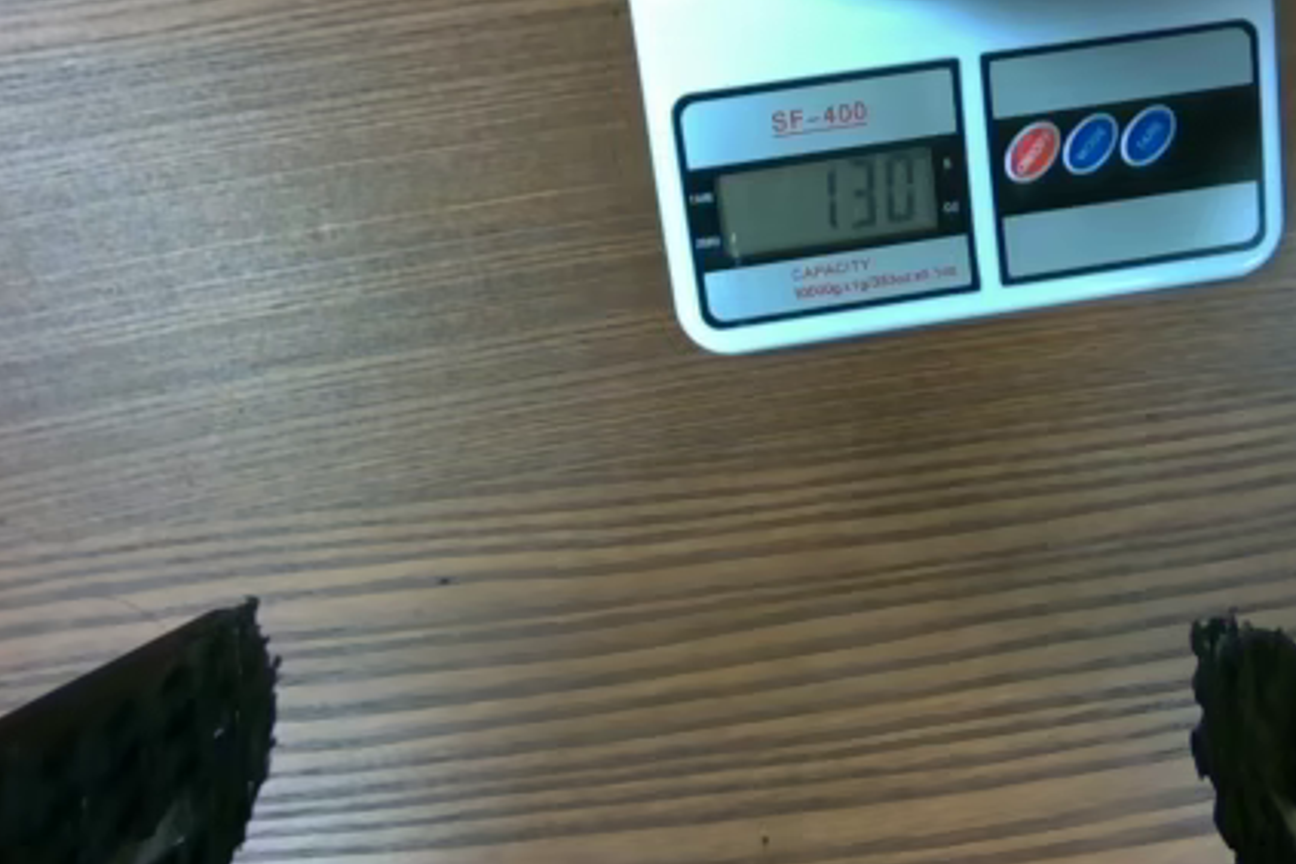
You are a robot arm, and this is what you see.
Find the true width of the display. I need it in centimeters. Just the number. 2.1
